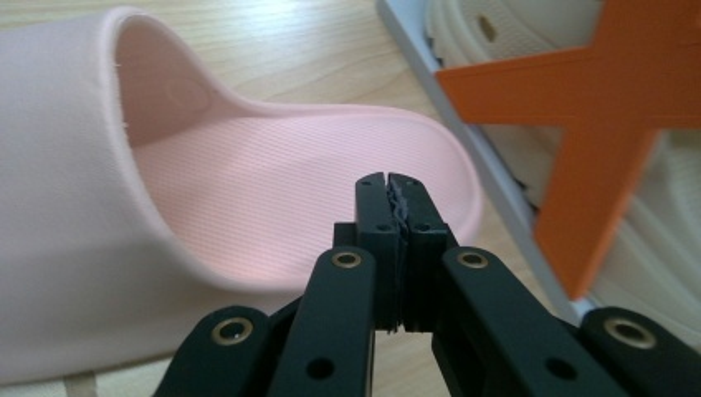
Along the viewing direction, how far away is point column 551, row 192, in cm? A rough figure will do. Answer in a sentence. In this image, the depth of point column 551, row 192 is roughly 17 centimetres.
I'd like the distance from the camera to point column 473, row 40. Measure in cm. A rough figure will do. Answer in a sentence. Relative to the camera, point column 473, row 40 sits at a depth of 19 centimetres.
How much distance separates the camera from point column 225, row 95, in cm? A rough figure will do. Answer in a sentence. Looking through the camera, point column 225, row 95 is about 14 centimetres away.
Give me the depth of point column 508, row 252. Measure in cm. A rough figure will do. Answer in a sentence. The depth of point column 508, row 252 is 19 centimetres.
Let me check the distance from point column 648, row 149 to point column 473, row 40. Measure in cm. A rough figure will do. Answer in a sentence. The direct distance between point column 648, row 149 and point column 473, row 40 works out to 10 centimetres.
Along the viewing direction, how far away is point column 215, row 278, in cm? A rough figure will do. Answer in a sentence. From where the picture was taken, point column 215, row 278 is about 11 centimetres away.
